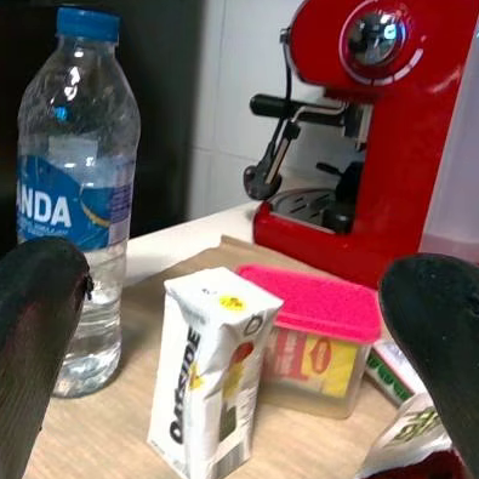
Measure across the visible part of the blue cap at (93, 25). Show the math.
Physical span ≈ 2.9 cm
Endpoints: (57, 20), (118, 29)
Span in pixels = √((118 - 57)² + (29 - 20)²) = 62 px
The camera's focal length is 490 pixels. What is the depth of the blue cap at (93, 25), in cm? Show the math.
Depth = focal length · physical span / span in pixels = 490 · 2.9 / 62 = 22.9 cm
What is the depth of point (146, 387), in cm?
29.2
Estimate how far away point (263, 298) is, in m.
0.219
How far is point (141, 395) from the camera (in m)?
0.285
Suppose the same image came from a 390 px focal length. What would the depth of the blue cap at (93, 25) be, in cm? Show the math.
Depth = focal length · physical span / span in pixels = 390 · 2.9 / 62 = 18.2 cm
